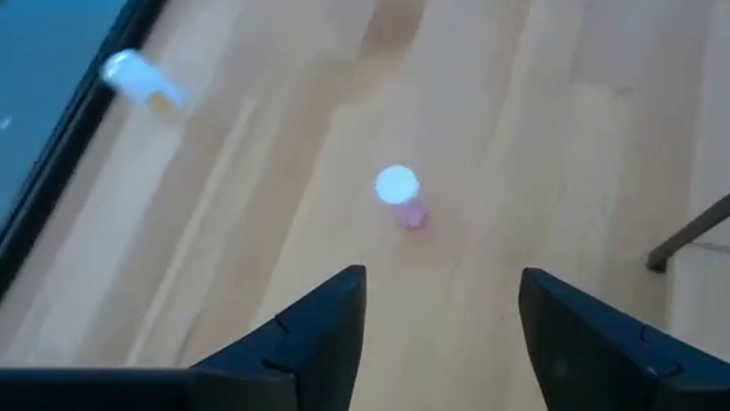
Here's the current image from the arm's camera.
From the camera's viewpoint, on which side of the round white cap located at [396, 184] is the small white-capped bottle located at [135, 79] not located: right or left?
Answer:
right
If this photo were printed on thin paper and viewed from the front, which side would the small white-capped bottle located at [135, 79] be on, left or right?
Answer:
left
